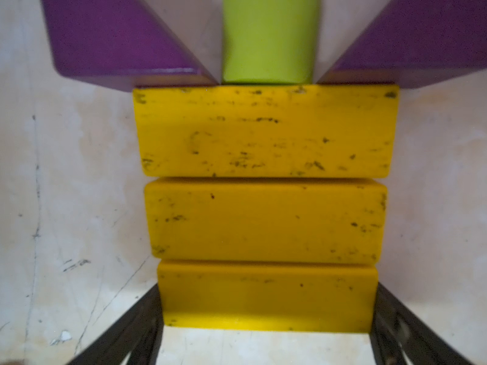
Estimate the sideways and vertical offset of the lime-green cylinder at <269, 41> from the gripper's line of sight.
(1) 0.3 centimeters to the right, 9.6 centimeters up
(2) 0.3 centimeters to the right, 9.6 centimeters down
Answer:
(1) 0.3 centimeters to the right, 9.6 centimeters up
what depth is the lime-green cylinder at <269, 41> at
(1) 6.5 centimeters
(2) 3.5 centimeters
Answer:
(1) 6.5 centimeters
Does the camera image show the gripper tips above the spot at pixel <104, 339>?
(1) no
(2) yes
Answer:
(2) yes
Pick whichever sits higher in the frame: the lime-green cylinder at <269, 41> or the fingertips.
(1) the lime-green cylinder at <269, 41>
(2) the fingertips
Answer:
(1) the lime-green cylinder at <269, 41>
